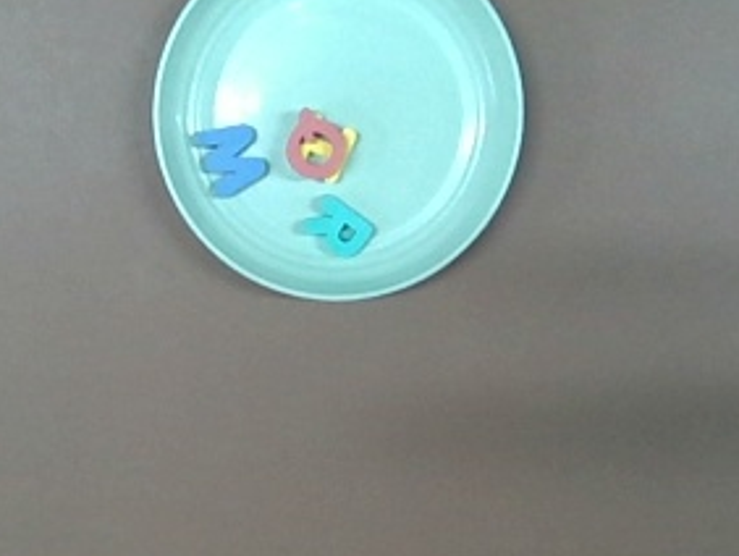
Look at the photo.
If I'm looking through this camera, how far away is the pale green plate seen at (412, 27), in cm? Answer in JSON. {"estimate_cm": 56.8}
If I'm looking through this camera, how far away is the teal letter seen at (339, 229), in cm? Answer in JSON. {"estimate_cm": 57.2}
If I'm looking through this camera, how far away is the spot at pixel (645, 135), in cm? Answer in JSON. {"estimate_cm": 58.9}
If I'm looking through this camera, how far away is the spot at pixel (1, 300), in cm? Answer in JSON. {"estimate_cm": 57.6}
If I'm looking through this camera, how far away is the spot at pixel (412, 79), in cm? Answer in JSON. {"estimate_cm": 57.2}
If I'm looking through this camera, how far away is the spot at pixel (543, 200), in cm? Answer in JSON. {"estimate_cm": 58.9}
